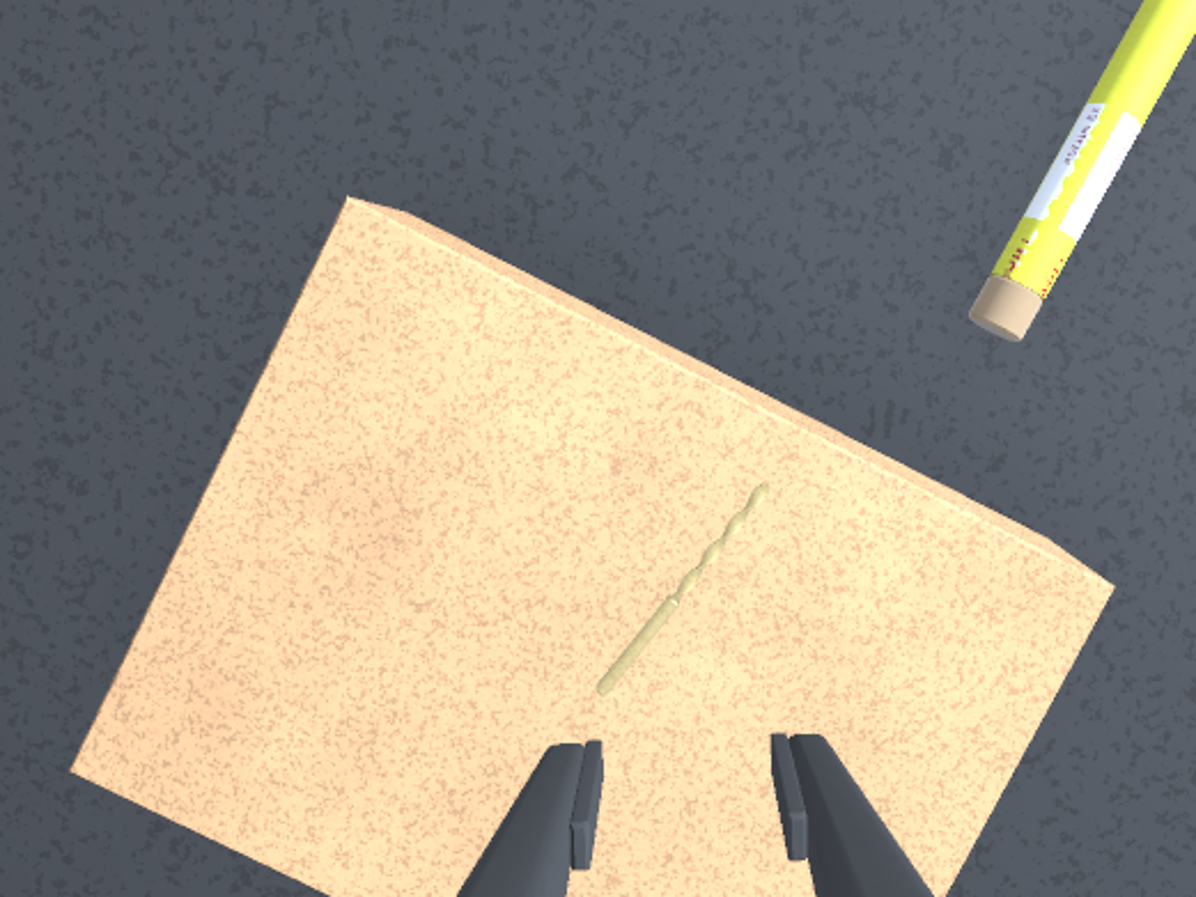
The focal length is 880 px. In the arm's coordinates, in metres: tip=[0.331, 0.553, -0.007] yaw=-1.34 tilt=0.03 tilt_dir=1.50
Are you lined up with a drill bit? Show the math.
Drill bit: at (673, 599)
Where the gripper would land: (693, 575)
Error right in the image ≈ -0.005 m
Error up in the image ≈ -0.006 m
Image right, in the arm's axes = (cos(yaw), sin(yaw)) = (cos(-1.34), sin(-1.34)) = (0.229, -0.973)
Image up, in the arm's axes = (-sin(yaw), cos(yaw)) = (0.973, 0.229)
Move = error right · image right + error up · image up = -0.005 · (0.229, -0.973) + (-0.006) · (0.973, 0.229) = (-0.007, 0.003) m
Goal = tip + move = (0.331, 0.553) + (-0.007, 0.003) = (0.324, 0.556) m
Distance to move = √((-0.007)² + 0.003²) = 0.008 m
Lined up (within 0.02 m)? 0.008 < 0.02, so yes
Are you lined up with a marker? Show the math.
Marker: at (1107, 125)
Where the gripper would land: (693, 575)
Error right in the image ≈ 0.106 m
Error up in the image ≈ 0.103 m
Image right, in the arm's axes = (cos(yaw), sin(yaw)) = (cos(-1.34), sin(-1.34)) = (0.229, -0.973)
Image up, in the arm's axes = (-sin(yaw), cos(yaw)) = (0.973, 0.229)
Move = error right · image right + error up · image up = 0.106 · (0.229, -0.973) + 0.103 · (0.973, 0.229) = (0.124, -0.080) m
Goal = tip + move = (0.331, 0.553) + (0.124, -0.080) = (0.455, 0.473) m
Distance to move = √(0.124² + (-0.080)²) = 0.148 m
Lined up (within 0.02 m)? 0.148 ≥ 0.02, so no
